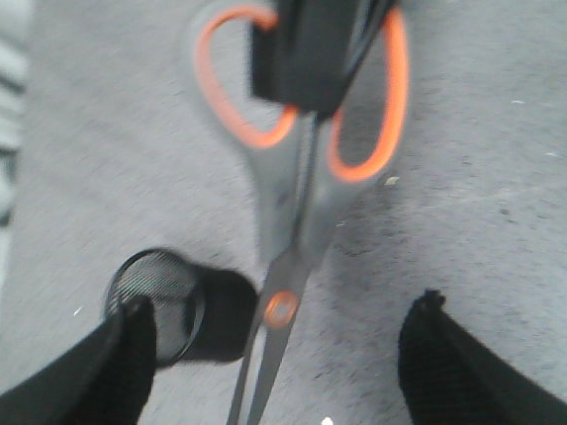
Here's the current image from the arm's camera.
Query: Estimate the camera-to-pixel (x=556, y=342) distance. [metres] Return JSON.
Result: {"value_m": 0.322}
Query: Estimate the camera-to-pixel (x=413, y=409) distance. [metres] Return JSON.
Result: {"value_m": 0.107}
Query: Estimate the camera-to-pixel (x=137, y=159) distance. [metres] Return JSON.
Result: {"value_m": 0.516}
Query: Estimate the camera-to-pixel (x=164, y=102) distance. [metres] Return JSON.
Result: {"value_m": 0.521}
